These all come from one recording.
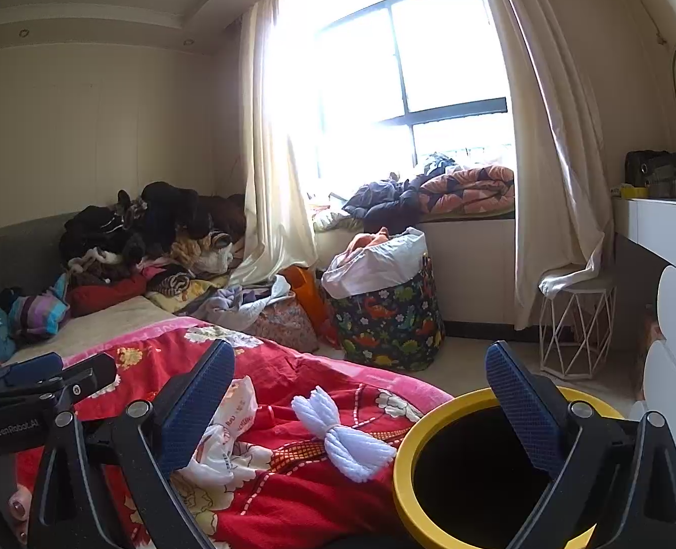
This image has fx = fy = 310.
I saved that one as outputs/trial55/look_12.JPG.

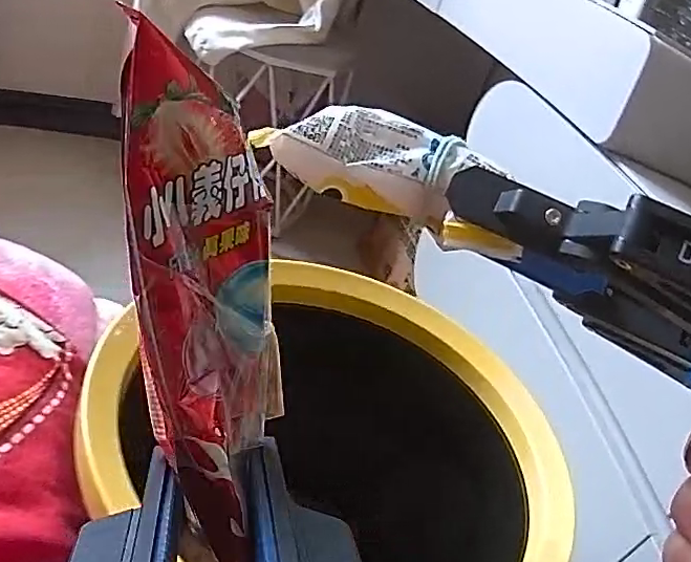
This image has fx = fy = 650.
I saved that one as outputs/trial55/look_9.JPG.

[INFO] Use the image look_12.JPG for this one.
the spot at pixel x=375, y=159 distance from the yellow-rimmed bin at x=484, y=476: 241.4 centimetres
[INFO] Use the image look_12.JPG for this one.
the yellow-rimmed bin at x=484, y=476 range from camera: 34.9 centimetres
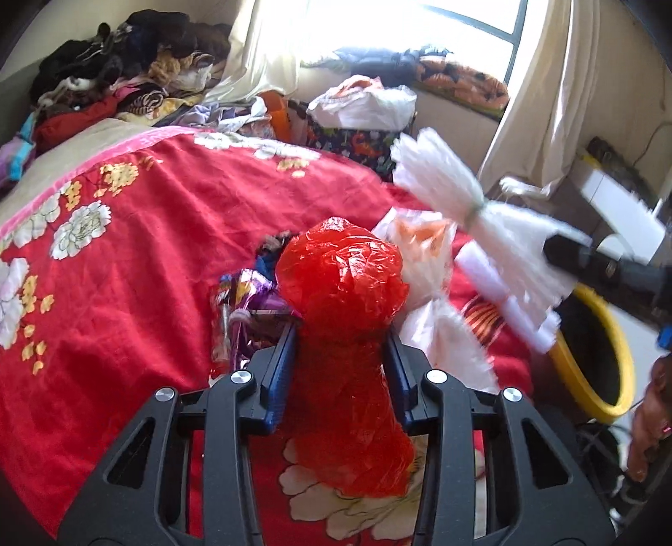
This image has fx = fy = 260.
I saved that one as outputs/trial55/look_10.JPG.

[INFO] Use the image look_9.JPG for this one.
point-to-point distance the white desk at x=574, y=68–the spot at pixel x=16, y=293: 64.6 centimetres
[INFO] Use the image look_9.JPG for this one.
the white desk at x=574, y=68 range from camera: 70.7 centimetres
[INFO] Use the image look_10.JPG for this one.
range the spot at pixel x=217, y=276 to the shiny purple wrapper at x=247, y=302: 6.7 centimetres
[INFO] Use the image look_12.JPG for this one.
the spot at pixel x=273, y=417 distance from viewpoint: 40.1 centimetres
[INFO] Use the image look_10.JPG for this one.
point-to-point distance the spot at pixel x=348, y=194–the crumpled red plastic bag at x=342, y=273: 24.3 centimetres
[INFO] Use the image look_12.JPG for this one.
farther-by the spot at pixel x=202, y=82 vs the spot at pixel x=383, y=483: 222.6 centimetres
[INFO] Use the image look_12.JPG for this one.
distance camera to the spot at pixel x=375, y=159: 241.0 centimetres
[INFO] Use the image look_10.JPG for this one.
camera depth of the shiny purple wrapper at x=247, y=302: 14.0 centimetres
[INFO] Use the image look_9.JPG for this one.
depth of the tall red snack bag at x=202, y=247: 10.2 centimetres
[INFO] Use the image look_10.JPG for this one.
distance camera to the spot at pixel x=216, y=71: 110.4 centimetres
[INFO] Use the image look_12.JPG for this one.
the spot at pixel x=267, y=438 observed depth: 35.6 centimetres
